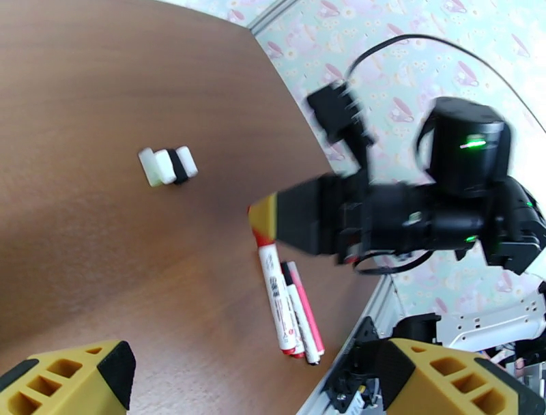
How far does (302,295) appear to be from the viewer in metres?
0.355

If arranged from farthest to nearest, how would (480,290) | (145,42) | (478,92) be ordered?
(480,290), (478,92), (145,42)

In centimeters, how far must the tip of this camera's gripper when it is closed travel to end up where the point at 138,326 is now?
16.4

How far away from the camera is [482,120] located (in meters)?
0.136

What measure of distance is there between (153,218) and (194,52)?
1.046 ft

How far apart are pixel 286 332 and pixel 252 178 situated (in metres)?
0.208

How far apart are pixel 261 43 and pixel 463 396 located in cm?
85.7

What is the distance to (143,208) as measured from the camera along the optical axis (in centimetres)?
25.8

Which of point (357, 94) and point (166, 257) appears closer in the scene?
point (166, 257)

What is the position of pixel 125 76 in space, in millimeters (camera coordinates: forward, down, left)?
(294, -172, 166)

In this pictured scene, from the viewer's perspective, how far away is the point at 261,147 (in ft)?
1.459

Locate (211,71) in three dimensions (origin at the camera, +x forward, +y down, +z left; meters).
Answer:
(0.428, -0.240, 0.081)

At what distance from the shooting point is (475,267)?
528 mm

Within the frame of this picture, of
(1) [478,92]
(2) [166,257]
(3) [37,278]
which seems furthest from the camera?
(1) [478,92]

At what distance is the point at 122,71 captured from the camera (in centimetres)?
29.3

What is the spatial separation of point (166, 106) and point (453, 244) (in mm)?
343

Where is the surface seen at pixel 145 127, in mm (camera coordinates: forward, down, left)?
(292, -98, 127)

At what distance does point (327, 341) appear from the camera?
379mm

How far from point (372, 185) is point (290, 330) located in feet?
0.634

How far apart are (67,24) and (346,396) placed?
652 millimetres

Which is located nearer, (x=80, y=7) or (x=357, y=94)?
(x=80, y=7)

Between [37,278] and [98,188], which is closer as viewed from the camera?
[37,278]

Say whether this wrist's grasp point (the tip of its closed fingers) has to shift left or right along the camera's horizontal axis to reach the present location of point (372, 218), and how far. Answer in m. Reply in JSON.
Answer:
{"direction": "right", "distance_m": 0.081}

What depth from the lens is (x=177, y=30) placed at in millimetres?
408

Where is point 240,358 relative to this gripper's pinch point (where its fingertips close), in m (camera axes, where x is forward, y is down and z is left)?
(0.178, 0.096, 0.022)

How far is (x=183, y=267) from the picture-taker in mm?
267

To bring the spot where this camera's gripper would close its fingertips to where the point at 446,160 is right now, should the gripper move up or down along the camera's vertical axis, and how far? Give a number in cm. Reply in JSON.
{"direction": "up", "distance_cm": 8.7}
